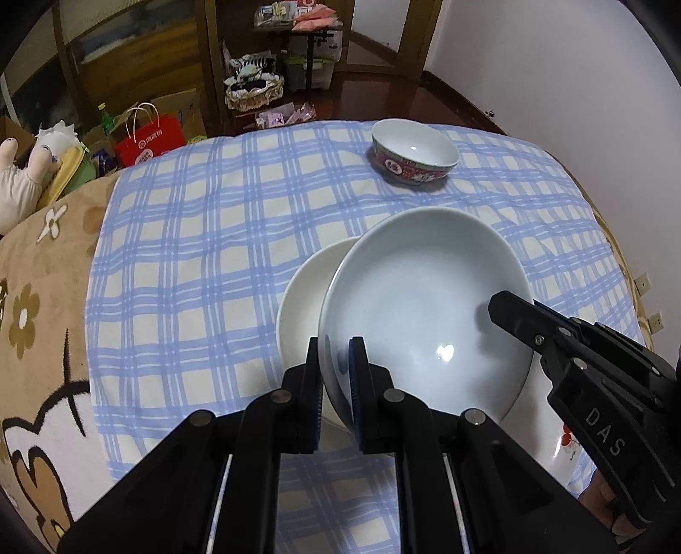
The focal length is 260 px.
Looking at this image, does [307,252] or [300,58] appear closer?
[307,252]

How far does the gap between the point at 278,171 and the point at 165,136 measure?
0.675m

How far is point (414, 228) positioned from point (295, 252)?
147mm

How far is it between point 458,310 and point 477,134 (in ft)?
1.354

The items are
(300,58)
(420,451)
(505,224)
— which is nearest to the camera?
(420,451)

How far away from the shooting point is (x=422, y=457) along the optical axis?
0.168 feet

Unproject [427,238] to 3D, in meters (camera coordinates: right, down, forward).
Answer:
(0.046, -0.020, 0.129)

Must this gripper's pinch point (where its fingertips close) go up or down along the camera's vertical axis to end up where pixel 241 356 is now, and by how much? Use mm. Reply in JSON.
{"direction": "down", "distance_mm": 30}

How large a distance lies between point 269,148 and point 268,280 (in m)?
0.190

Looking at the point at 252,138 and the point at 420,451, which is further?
the point at 252,138

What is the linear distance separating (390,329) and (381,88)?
1.870 m

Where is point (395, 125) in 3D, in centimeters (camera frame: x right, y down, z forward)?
(7.8, -20.5, 30.5)

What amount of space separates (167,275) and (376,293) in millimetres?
209

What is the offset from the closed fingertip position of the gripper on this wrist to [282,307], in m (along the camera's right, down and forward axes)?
(-0.034, -0.016, 0.030)

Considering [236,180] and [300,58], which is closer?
[236,180]

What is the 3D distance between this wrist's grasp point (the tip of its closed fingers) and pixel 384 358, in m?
0.029

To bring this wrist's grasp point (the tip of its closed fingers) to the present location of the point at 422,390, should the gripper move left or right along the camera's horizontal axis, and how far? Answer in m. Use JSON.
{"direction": "right", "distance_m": 0.049}

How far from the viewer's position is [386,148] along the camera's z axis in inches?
10.22

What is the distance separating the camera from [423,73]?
1584mm

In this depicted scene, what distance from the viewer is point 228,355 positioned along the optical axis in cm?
19.8

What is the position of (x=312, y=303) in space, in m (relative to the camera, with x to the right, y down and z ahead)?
(-0.017, 0.017, 0.177)

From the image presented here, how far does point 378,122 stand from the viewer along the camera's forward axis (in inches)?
11.49

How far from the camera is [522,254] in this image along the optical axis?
10.44 inches

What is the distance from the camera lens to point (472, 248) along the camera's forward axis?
0.127 metres

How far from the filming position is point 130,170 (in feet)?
0.906

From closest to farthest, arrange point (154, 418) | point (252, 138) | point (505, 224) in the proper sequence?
1. point (154, 418)
2. point (505, 224)
3. point (252, 138)

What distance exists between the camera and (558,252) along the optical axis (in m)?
0.275
